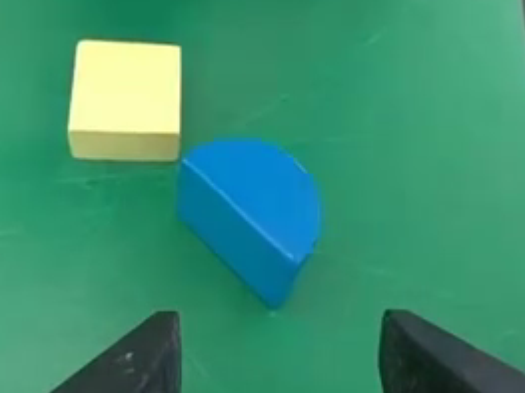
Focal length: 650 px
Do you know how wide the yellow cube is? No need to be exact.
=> 30 mm
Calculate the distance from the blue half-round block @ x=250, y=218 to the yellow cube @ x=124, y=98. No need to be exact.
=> 57 mm
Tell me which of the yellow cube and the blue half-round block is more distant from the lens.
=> the yellow cube
